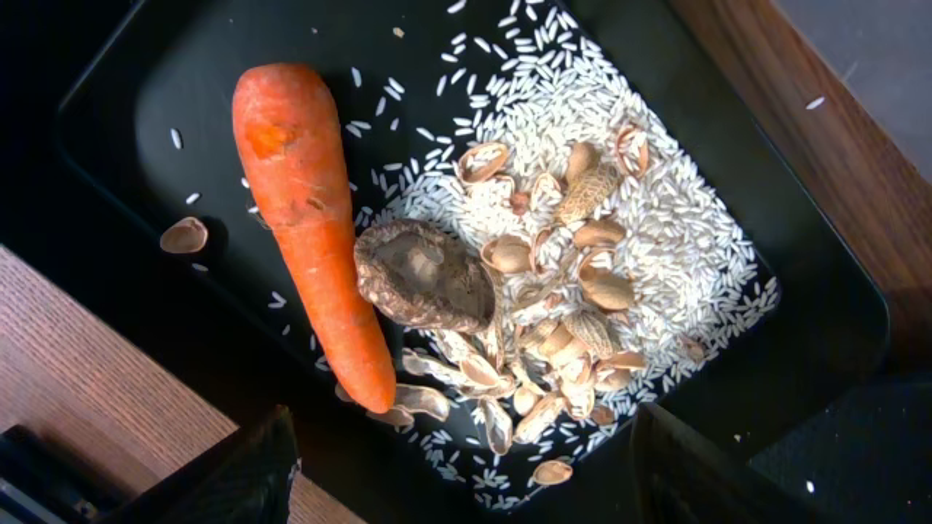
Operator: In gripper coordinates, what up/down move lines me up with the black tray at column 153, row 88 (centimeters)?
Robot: Move the gripper 5.5 centimeters up.
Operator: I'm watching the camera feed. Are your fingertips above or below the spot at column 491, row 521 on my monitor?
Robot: The fingertips appear above the spot at column 491, row 521 in the shot.
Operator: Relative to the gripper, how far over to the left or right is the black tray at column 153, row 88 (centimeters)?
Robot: Close to 11.0 centimeters to the left.
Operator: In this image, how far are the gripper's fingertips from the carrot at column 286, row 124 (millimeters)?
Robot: Around 103 millimeters to the carrot at column 286, row 124.
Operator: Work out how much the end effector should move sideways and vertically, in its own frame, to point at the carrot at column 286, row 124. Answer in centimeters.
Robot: Go 5.4 centimeters to the left and 4.7 centimeters up.
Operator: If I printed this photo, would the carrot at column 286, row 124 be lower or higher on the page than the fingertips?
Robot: In the photo, the carrot at column 286, row 124 appears higher than the fingertips.
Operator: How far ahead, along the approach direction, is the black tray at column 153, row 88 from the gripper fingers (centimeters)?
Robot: Something like 10.4 centimeters.
